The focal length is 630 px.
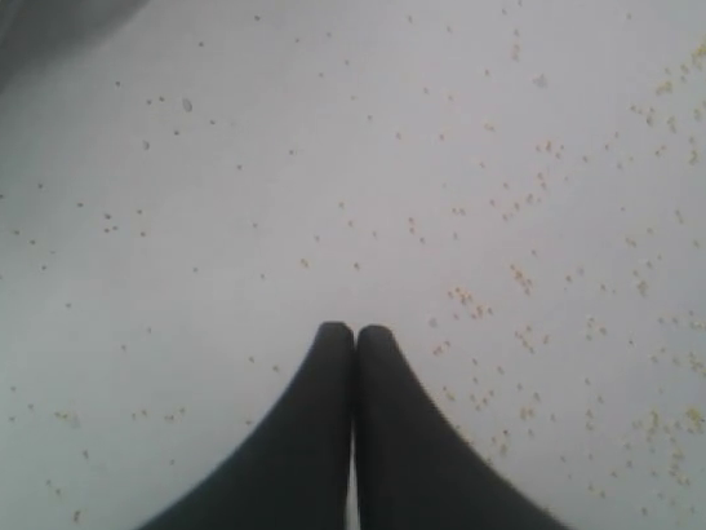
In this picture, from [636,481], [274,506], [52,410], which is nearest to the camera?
[274,506]

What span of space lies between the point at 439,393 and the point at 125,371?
11.6 cm

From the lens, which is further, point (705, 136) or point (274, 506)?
point (705, 136)

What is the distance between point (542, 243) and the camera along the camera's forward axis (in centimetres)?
22.9

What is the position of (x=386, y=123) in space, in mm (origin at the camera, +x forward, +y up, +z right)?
(239, 54, 13)

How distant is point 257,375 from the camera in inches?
9.30

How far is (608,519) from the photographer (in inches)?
8.69

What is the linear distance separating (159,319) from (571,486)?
0.158m

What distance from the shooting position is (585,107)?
23.1 cm

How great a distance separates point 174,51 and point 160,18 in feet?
0.050

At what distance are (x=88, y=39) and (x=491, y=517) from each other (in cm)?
25.1

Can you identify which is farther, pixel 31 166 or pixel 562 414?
pixel 31 166

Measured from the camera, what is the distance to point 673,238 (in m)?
0.225

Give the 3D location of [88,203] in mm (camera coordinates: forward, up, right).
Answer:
(249, 24, -103)

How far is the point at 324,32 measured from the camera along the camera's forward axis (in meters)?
0.244

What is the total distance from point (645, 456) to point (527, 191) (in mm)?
99

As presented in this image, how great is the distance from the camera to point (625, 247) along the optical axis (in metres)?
0.227

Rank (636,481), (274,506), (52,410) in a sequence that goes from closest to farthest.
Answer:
(274,506)
(636,481)
(52,410)

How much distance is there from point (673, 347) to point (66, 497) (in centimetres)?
22.3

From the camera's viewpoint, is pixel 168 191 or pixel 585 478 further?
pixel 168 191

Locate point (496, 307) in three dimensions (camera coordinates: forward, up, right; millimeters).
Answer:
(230, -15, 52)

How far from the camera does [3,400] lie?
245mm

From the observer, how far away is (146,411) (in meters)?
0.239
